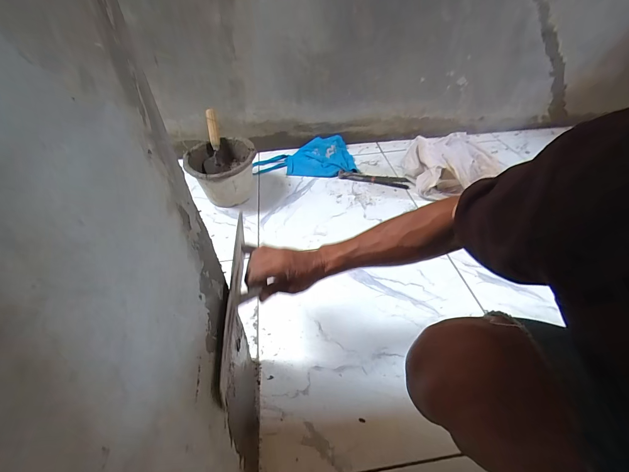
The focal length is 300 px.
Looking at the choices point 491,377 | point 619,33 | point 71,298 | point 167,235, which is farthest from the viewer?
point 619,33

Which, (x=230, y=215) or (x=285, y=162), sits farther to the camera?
(x=285, y=162)

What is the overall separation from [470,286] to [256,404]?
55.1cm

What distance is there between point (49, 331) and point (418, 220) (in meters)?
0.414

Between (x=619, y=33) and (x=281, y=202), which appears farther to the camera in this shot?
(x=619, y=33)

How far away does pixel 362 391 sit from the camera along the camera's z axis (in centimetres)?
56.0

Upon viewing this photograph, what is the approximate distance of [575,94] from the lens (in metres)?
1.272

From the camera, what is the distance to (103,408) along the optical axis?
0.158 m

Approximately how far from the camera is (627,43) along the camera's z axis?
115.8cm

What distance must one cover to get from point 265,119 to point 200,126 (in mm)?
263

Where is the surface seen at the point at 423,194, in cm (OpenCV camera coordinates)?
(35.4, -13.3, 97.6)

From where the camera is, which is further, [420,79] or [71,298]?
[420,79]

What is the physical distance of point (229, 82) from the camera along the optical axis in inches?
44.09

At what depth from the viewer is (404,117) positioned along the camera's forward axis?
49.61 inches

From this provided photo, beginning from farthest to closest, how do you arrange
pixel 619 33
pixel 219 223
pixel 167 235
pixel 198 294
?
1. pixel 619 33
2. pixel 219 223
3. pixel 198 294
4. pixel 167 235

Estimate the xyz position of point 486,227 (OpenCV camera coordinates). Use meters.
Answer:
(0.191, -0.010, 0.334)

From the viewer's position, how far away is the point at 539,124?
1338mm

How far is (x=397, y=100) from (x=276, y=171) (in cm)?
55.9

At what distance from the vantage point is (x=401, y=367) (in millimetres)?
587

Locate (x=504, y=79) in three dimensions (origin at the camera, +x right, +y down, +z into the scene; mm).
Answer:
(767, -629, 1215)

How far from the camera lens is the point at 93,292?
0.160 m

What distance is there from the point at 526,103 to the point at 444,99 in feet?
1.213

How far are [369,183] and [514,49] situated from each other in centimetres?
76.6
